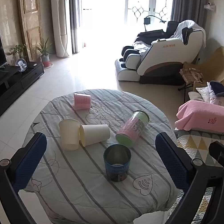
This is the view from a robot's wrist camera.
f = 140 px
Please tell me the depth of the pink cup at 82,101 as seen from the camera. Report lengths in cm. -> 54.4 centimetres
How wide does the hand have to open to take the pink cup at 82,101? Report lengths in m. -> 0.066 metres
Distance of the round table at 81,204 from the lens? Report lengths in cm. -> 27.8 centimetres
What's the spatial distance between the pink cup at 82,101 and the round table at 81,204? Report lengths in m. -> 0.377 metres
